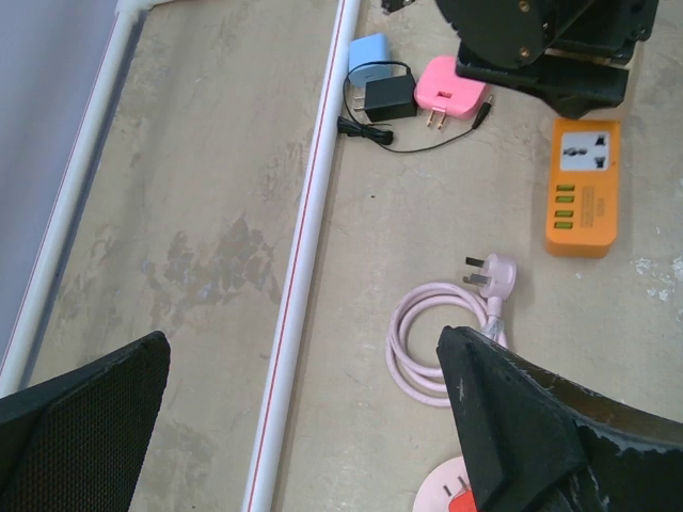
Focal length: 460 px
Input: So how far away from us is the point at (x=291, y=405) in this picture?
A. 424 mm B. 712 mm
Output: A. 424 mm
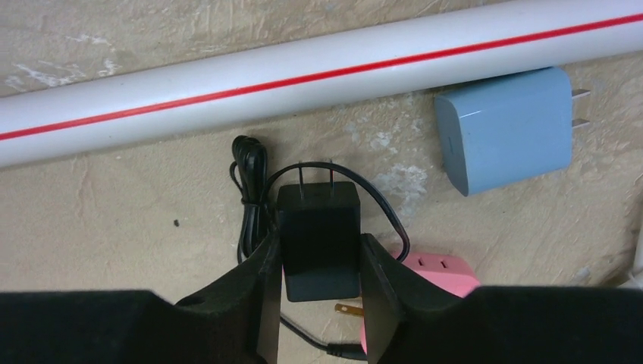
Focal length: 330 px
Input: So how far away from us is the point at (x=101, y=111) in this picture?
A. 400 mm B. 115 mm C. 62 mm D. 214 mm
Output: B. 115 mm
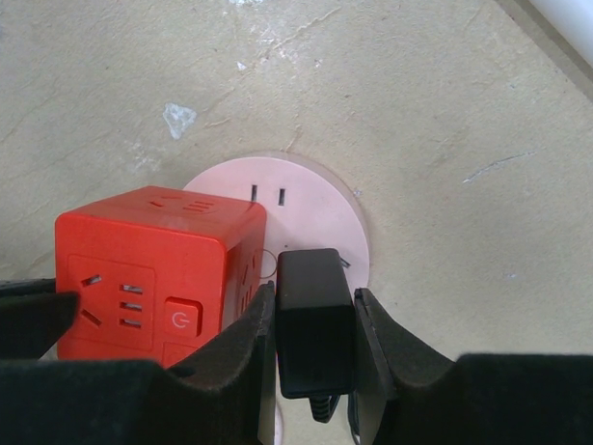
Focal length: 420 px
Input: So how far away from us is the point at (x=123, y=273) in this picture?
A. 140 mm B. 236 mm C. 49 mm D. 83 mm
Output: A. 140 mm
